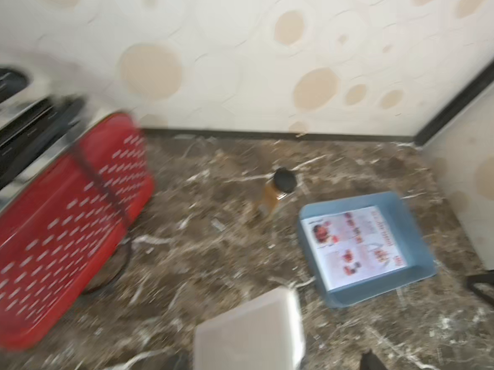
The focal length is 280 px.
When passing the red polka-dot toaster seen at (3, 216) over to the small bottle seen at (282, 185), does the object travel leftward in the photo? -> no
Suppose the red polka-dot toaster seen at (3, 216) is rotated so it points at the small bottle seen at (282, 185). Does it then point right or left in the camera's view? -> right
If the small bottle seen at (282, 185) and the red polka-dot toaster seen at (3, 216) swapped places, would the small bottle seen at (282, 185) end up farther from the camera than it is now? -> no
